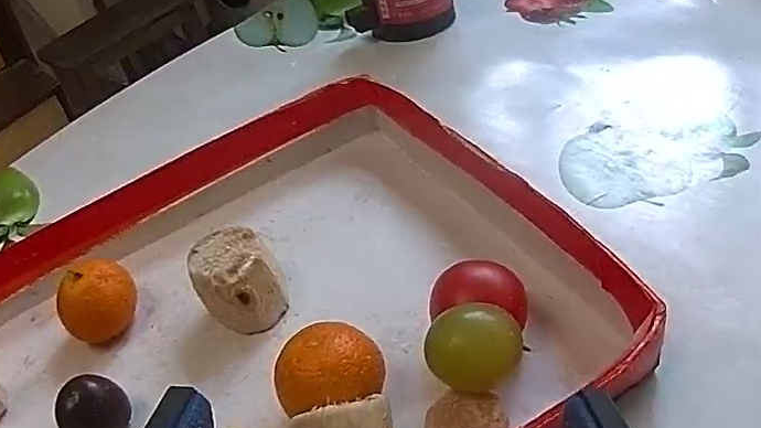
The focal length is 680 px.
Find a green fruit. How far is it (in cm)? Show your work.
Location: (472, 342)
Edge pixels: (435, 376), (510, 314)
Apparent size = √((510 − 435)² + (376 − 314)²) = 97 px
Physical size ≈ 2.7 cm
Depth = focal length × physical size ÷ apparent size = 680 × 2.7 ÷ 97 = 18.9 cm
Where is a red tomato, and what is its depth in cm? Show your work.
Location: (465, 282)
Edge pixels: (434, 286), (527, 297)
Apparent size = √((527 − 434)² + (297 − 286)²) = 94 px
Physical size ≈ 3.0 cm
Depth = focal length × physical size ÷ apparent size = 680 × 3.0 ÷ 94 = 21.7 cm
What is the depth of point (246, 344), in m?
0.250
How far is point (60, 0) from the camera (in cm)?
188.7
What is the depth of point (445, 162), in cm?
29.0
